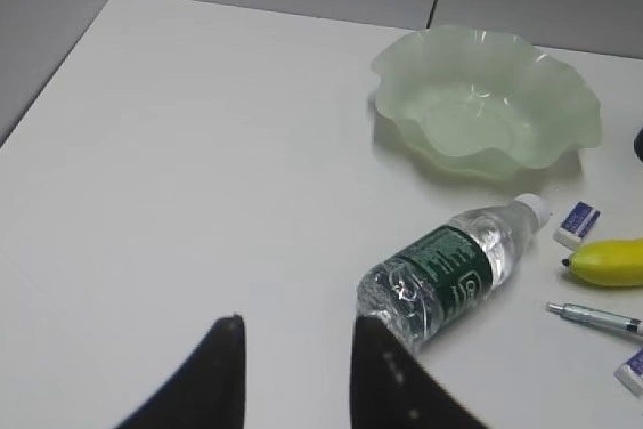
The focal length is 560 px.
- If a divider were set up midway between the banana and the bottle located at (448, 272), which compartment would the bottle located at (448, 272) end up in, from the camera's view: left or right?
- left
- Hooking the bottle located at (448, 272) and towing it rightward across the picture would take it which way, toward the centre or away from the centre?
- away from the centre
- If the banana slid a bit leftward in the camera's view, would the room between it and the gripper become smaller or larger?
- smaller
